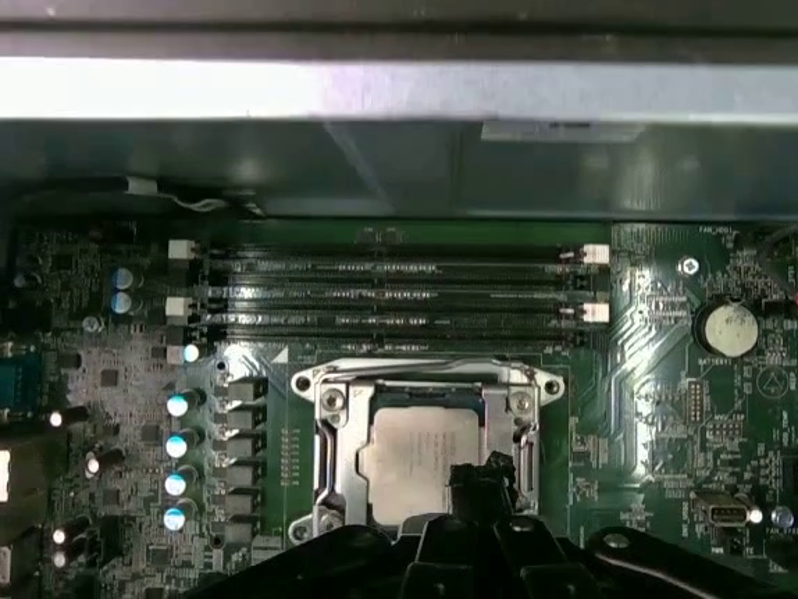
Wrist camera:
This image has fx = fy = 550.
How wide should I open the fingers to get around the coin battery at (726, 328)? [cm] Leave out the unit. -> 2.4
